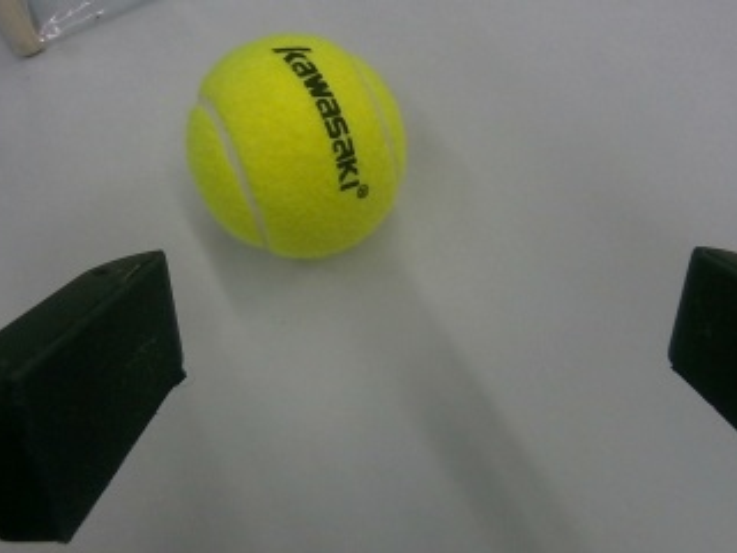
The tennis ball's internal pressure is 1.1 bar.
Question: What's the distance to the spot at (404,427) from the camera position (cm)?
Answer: 16.2 cm.

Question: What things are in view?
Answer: There is a yellow tennis ball, two dark gripper fingers, and part of a tan object with clear plastic in the top left corner.

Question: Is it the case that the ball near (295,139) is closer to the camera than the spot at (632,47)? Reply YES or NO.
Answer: YES.

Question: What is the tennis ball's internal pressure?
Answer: 1.1 bar

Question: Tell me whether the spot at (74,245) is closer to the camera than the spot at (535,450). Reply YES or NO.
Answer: NO.

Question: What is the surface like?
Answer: It is a plain, light grey or white surface with soft shadows on it.

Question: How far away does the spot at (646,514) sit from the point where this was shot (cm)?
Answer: 15.1 cm.

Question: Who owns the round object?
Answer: I can't tell from the photo who owns it.

